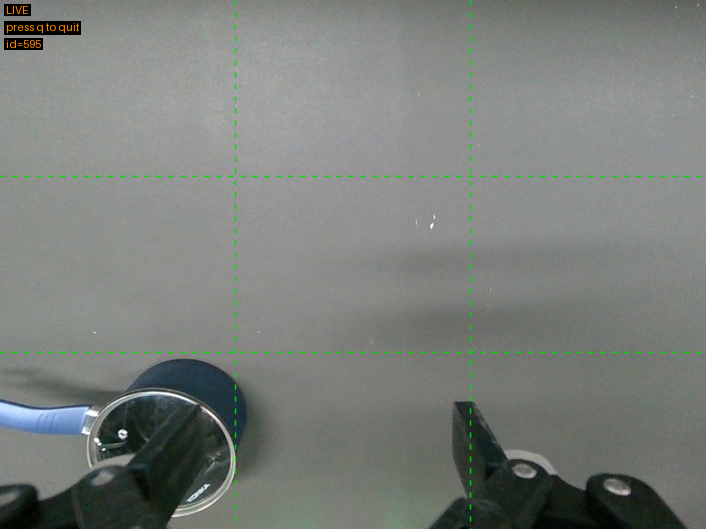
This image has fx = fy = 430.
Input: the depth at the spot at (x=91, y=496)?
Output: The camera is 3.9 inches from the spot at (x=91, y=496).
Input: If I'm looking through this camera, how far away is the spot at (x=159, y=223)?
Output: Somewhere near 20.0 inches.
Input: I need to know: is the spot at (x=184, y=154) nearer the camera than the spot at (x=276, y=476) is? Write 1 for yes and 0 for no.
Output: 1
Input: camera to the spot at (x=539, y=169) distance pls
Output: The spot at (x=539, y=169) sits about 19.5 inches away.
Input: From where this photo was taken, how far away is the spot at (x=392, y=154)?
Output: 19.3 inches or so.
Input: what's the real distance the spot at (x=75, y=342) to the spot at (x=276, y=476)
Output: Around 12.8 inches, point to point.
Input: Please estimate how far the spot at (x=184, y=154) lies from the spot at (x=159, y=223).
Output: That's roughly 3.5 inches.
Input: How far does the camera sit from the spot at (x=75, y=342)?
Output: The spot at (x=75, y=342) sits about 21.6 inches away.
